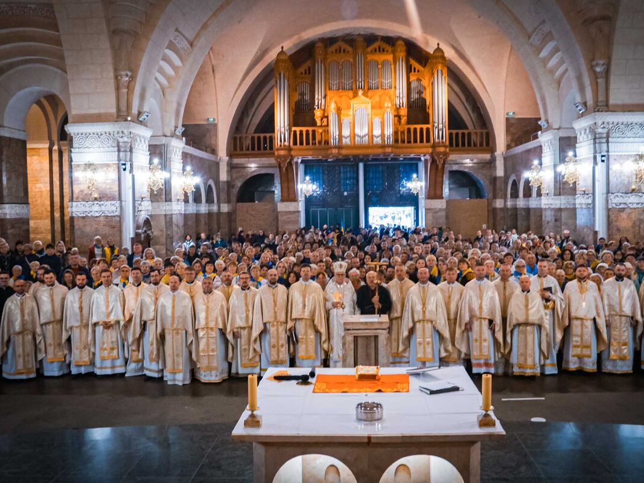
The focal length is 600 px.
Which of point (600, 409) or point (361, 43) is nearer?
point (600, 409)

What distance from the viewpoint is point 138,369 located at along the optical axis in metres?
8.99

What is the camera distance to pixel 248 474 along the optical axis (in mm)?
5448

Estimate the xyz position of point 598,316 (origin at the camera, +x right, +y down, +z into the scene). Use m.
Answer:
(3.96, 1.08, 8.50)

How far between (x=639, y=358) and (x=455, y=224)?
17.6 m

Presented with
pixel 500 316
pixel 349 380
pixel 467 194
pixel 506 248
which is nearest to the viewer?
pixel 349 380

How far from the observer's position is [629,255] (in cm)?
1042

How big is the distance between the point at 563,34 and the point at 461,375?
13.3 meters

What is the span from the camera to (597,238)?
49.4 ft

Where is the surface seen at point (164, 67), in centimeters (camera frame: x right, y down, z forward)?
(-476, -525, 1830)

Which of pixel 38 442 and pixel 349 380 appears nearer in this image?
pixel 349 380

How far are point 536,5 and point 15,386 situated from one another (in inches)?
609

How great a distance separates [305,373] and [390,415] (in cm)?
116

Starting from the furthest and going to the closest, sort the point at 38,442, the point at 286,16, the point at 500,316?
the point at 286,16, the point at 500,316, the point at 38,442

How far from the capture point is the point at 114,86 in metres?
15.2

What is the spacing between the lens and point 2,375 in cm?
897

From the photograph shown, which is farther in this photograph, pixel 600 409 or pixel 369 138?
pixel 369 138

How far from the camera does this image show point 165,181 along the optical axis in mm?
19086

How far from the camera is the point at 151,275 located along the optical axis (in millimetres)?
8762

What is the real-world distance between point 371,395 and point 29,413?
480 cm

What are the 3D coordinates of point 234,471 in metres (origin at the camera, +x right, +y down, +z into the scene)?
(-0.80, 2.11, 5.52)

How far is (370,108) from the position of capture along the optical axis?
24.4 metres

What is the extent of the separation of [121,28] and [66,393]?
33.1ft
